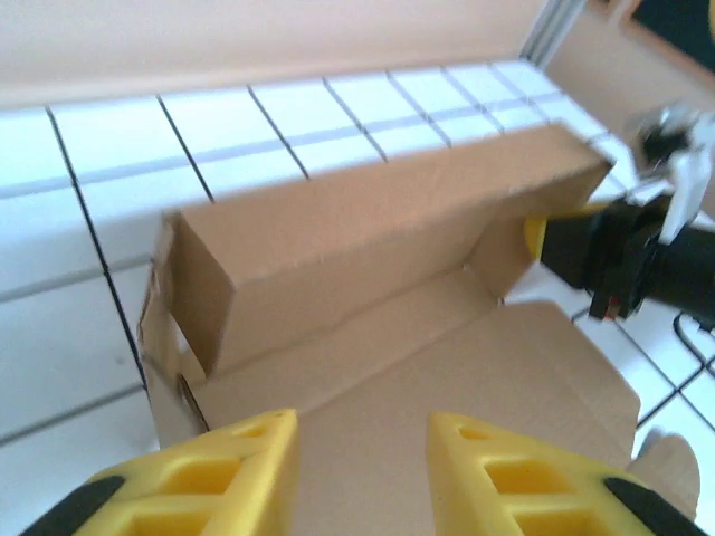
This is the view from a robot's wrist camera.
how far away is point (326,236) from point (95,380)
Report lengths in m. A rough figure will do.
approximately 0.21 m
How far from point (561,108) is point (503,174) (m)? A rough figure will do.
approximately 0.52 m
Are the camera and point (208,285) separated by more than 0.3 m? Reply YES or NO.
NO
camera to point (326,236) distance pls
Report lengths in m. A rough figure will do.
approximately 0.18 m
If I'm looking through this camera, how far away is point (95,380) (m)? A rough figure will do.
approximately 0.29 m
How far off is point (503,174) from whoever took this picture (m)? A rough figure will do.
approximately 0.25 m
